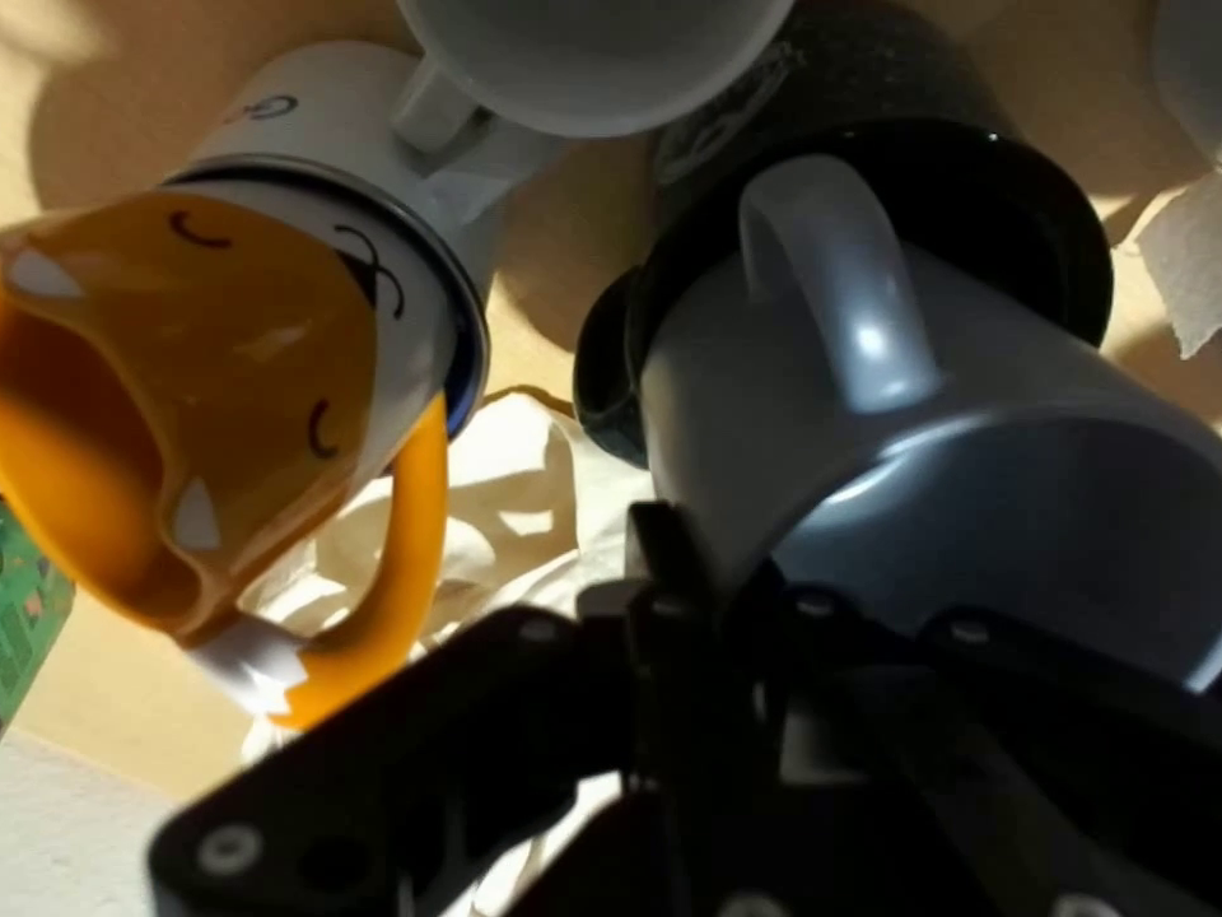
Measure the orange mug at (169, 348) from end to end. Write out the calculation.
Real size: about 11.6 cm
Edge pixels: (6, 229), (440, 545)
Size in the image = sqrt((440 - 6)^2 + (545 - 229)^2) = 537 px
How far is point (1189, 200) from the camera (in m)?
0.269
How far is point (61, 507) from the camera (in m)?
0.209
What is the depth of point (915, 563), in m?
0.201
